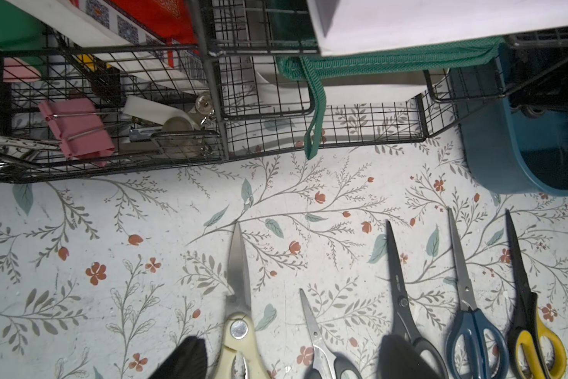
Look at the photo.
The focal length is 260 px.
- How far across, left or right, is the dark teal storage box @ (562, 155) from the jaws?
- 32.5 cm to the right
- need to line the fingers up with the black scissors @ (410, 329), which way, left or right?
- Right
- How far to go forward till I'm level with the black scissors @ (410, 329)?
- 11.5 cm
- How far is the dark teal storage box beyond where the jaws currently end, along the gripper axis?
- 23.7 cm
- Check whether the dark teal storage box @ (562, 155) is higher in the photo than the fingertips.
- Yes
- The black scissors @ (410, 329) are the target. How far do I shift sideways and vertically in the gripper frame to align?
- 12.0 cm to the right, 13.6 cm down
